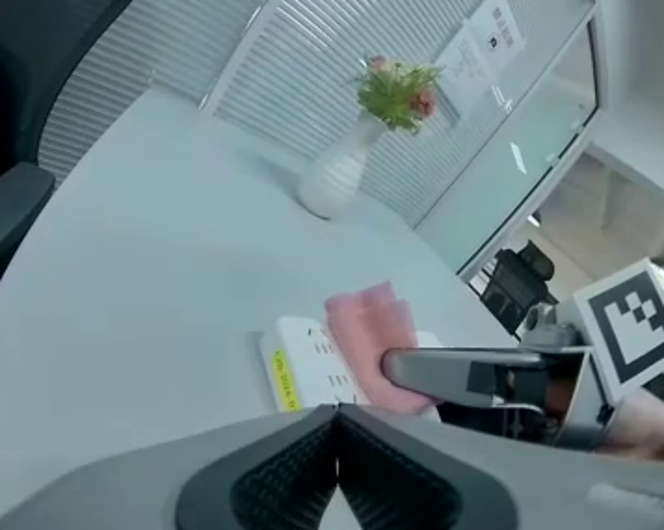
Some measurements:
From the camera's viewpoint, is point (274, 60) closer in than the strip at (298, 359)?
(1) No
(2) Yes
1
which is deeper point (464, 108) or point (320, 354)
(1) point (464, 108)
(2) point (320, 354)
1
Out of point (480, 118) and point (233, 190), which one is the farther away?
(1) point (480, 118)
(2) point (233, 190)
1
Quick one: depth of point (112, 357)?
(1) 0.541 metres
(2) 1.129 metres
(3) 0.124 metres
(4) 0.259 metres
3
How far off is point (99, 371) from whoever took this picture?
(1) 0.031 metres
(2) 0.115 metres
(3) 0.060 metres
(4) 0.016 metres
2
